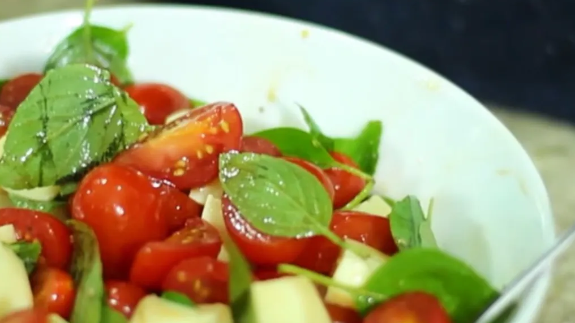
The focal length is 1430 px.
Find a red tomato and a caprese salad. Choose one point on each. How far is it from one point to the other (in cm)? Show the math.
Red tomato: at (187, 146), depth ~ 41.4 cm
Caprese salad: at (131, 273), depth ~ 39.4 cm
Difference across the image ~ 3.9 cm
Depth difference = 41.4 - 39.4 = 2.0 cm
Straight-line distance = sqrt(difference across the image**2 + depth difference**2) = sqrt(3.9**2 + 2.0**2) = 4.4 cm
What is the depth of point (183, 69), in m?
0.482
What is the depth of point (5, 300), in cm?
36.8
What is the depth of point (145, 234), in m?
0.401
